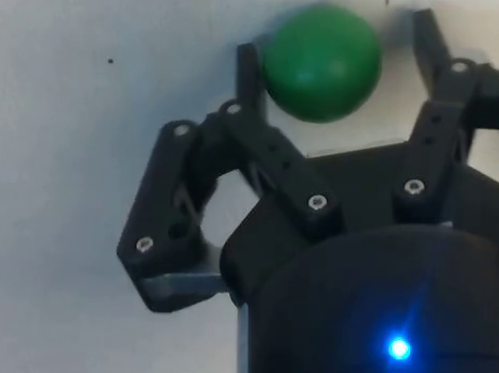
What's the depth of the green ball at 322,62 in this frame?
A. 17.7 inches
B. 8.8 inches
C. 4.4 inches
D. 35.4 inches
B

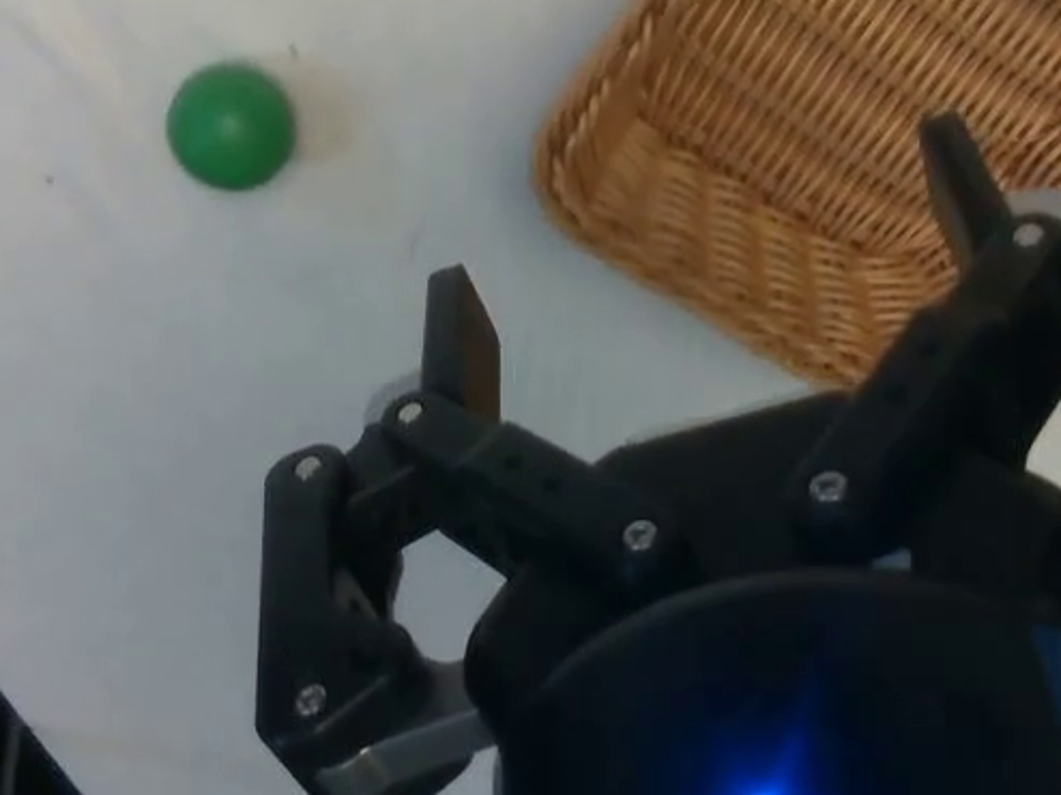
What's the depth of the wicker basket at 812,125 in this frame?
A. 42.9 inches
B. 17.8 inches
C. 11.5 inches
D. 27.7 inches
B

